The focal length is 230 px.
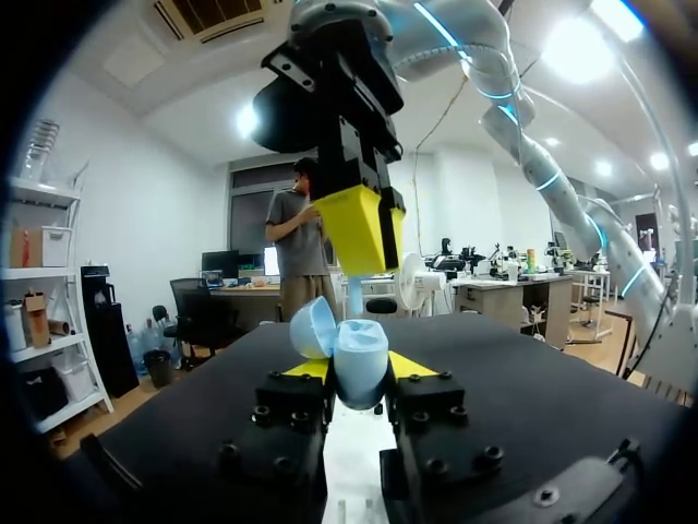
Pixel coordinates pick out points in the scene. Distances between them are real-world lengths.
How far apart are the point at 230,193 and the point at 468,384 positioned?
354.0 cm

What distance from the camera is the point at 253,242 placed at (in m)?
2.90

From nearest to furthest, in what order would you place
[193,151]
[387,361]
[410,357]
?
[387,361] < [410,357] < [193,151]

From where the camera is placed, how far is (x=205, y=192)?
2564 millimetres

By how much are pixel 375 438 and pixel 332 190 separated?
0.22 meters

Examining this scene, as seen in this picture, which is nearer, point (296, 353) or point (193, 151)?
point (296, 353)

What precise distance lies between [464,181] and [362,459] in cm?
313.5

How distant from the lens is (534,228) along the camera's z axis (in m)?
2.77

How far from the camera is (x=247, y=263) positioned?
280.3cm

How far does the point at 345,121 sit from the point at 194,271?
3082 millimetres

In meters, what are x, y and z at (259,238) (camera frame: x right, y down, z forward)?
(-1.363, -0.386, 2.898)

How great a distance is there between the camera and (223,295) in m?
2.03

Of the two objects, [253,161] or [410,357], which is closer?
[410,357]

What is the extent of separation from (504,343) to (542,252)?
11.571 ft

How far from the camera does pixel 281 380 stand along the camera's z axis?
7.8 centimetres

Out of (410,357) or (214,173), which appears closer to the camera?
(410,357)

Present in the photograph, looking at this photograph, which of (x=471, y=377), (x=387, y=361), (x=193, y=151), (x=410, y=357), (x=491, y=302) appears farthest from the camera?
(x=193, y=151)

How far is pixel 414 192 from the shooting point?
2.82 meters

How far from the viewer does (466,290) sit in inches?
63.36

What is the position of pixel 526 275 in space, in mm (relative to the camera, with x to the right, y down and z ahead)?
(1217, 63, 1353)

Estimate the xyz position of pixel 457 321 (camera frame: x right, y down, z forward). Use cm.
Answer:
(27.6, 15.3, 59.3)

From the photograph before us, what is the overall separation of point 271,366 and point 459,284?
147.0cm

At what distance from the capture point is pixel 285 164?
2896 millimetres
